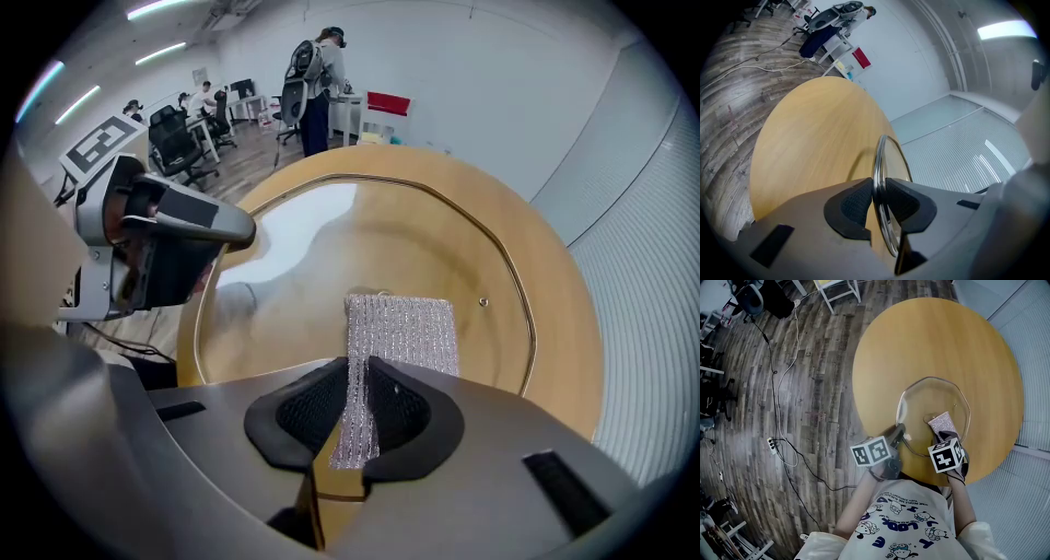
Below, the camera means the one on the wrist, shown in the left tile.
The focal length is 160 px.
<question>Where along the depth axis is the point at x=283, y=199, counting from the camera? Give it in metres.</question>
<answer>0.252</answer>
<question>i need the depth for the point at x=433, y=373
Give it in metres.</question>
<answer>0.079</answer>
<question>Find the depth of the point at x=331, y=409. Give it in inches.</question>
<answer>3.2</answer>
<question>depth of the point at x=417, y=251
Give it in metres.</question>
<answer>0.224</answer>
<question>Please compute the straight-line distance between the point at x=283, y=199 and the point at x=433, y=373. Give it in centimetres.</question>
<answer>30.5</answer>
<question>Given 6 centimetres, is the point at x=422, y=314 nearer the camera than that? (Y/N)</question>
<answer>N</answer>
